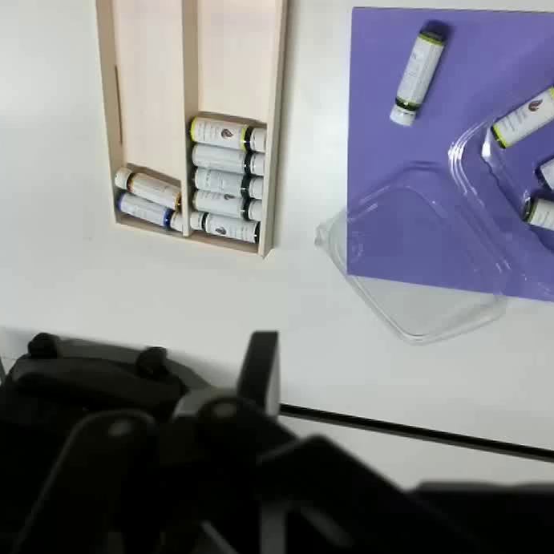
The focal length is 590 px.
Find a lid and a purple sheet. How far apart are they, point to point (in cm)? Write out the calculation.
Lid: at (422, 256), depth ≈ 60.6 cm
Purple sheet: at (378, 169), depth ≈ 57.2 cm
Gap in the image plane ≈ 9.6 cm
Depth gap = 60.6 - 57.2 = 3.4 cm
Distance = √(gap in the image plane² + depth gap²) = √(9.6² + 3.4²) = 10.2 cm
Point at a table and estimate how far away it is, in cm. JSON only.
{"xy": [54, 276], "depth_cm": 73.9}
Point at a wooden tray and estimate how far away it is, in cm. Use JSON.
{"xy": [226, 59], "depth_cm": 55.6}
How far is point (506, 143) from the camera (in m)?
0.52
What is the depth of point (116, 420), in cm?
10.7
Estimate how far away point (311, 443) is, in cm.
9.8
